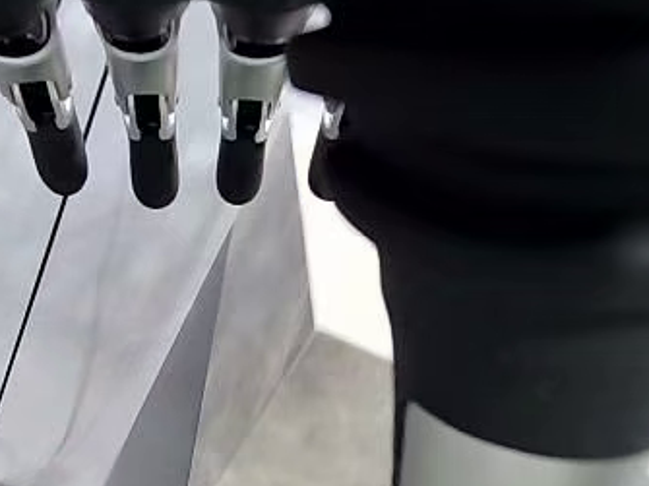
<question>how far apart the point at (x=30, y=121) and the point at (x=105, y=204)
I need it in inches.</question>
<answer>~24.1 inches</answer>
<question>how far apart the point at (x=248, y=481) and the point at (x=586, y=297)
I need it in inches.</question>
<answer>~11.1 inches</answer>
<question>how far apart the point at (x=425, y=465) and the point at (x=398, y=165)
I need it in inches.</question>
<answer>~1.9 inches</answer>
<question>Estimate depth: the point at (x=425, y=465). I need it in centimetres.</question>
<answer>~9.3 centimetres</answer>
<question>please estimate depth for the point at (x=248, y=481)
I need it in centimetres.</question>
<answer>~31.2 centimetres</answer>
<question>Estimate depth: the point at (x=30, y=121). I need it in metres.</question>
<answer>~0.145 metres</answer>
